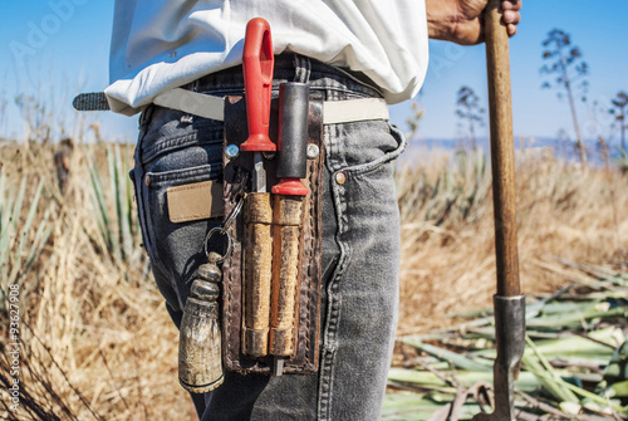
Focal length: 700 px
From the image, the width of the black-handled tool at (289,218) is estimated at 3.0 cm.
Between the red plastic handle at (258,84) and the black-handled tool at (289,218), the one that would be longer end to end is the black-handled tool.
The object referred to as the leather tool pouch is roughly 29.6 cm long.
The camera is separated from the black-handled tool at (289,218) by 74.6 cm.
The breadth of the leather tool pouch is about 9.6 cm.
